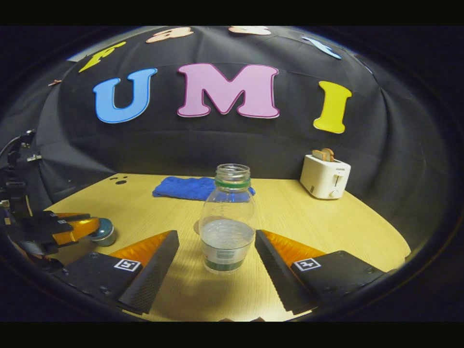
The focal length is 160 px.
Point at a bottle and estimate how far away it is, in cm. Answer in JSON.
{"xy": [227, 213], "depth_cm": 16.5}
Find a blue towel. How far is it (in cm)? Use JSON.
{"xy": [187, 189], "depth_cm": 58.6}
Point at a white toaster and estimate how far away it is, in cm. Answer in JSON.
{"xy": [324, 177], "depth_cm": 47.2}
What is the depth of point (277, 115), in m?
0.55
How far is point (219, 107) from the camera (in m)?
0.56
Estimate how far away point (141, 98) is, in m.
0.53
